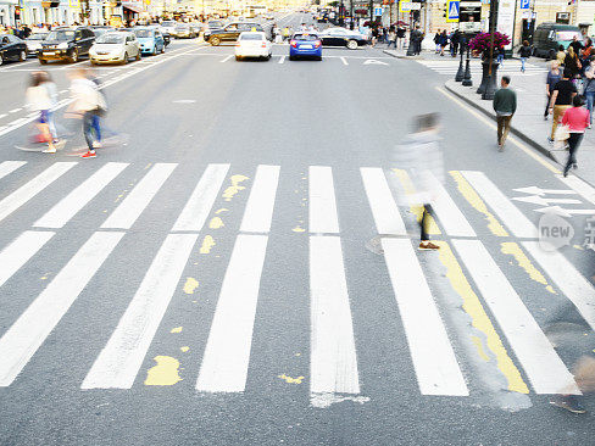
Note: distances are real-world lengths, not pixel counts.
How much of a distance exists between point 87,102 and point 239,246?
6.01m

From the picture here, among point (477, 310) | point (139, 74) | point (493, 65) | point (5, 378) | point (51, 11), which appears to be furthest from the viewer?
point (51, 11)

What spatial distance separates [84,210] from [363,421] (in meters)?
6.41

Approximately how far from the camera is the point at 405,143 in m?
8.13

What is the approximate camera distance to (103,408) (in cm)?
494

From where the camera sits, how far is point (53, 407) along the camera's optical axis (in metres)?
4.96

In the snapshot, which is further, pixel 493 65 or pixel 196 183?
pixel 493 65

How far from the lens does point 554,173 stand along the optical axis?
1205 cm

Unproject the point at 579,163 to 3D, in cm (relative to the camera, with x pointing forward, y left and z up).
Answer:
(1257, -560, 117)

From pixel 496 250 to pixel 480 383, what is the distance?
3271mm

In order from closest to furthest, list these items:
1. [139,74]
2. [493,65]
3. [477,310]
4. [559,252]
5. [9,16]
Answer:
[477,310]
[559,252]
[493,65]
[139,74]
[9,16]

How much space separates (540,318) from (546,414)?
1.65 metres

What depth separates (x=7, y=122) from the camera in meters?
16.9

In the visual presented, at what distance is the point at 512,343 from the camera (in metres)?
5.85

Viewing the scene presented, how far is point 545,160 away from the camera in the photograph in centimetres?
1314

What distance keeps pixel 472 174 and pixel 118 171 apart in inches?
259

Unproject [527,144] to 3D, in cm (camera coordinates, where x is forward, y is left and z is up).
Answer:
(1464, -530, 181)

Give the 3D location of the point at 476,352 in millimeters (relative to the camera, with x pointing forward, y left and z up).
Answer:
(5700, -1606, -1167)

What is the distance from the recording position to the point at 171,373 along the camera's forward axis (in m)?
5.41

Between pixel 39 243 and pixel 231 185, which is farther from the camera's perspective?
pixel 231 185

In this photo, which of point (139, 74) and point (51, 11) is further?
point (51, 11)

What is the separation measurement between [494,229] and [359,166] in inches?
155

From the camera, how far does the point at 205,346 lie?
584 cm
